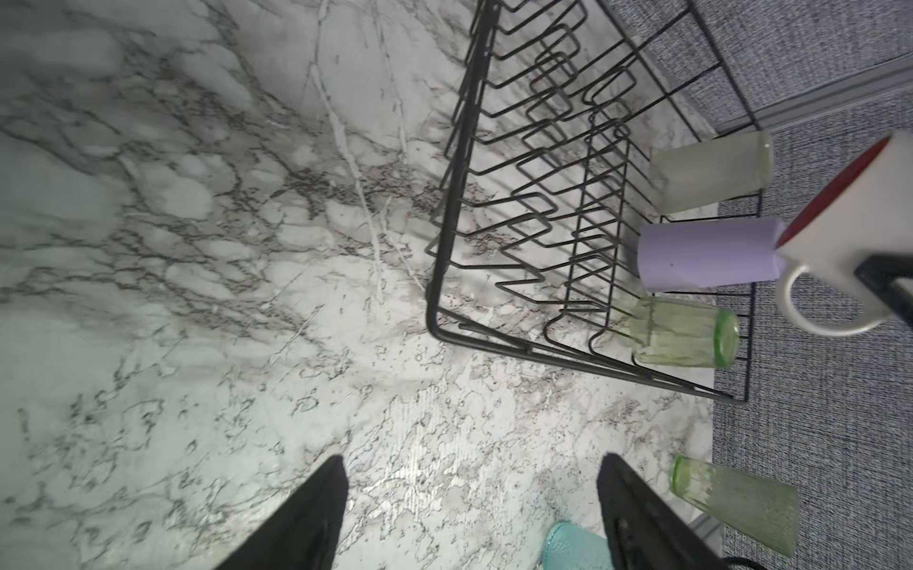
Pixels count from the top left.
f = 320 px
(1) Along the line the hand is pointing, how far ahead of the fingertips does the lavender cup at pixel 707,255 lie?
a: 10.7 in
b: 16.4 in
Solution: a
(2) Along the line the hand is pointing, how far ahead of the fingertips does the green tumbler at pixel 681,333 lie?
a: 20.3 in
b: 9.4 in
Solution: b
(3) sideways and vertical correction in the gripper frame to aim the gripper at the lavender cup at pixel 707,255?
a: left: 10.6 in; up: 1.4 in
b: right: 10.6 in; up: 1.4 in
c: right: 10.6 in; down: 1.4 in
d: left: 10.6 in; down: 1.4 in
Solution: c
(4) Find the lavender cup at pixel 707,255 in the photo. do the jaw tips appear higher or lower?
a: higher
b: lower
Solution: b
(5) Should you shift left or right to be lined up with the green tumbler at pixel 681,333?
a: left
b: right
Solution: b
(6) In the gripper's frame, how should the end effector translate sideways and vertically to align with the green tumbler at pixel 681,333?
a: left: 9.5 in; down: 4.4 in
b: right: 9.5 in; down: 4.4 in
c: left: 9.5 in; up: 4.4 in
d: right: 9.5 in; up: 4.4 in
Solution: b
